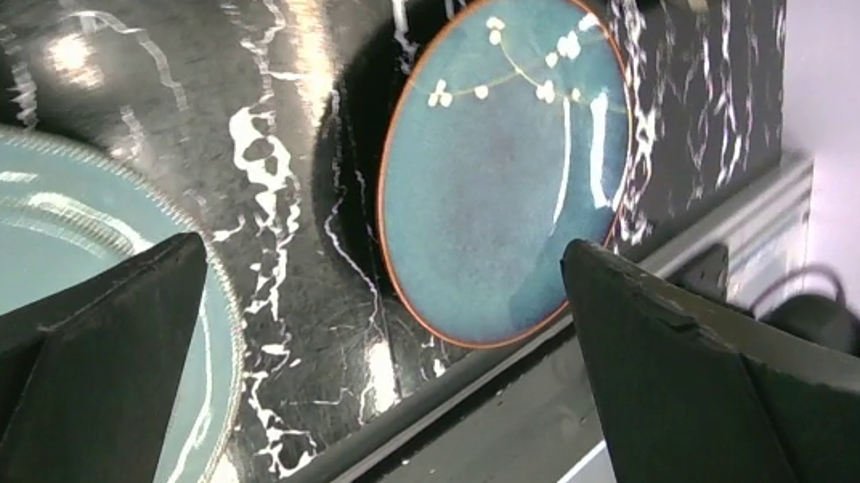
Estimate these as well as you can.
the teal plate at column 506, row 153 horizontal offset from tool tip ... 0.071 m to the right
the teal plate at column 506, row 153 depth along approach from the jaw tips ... 0.177 m
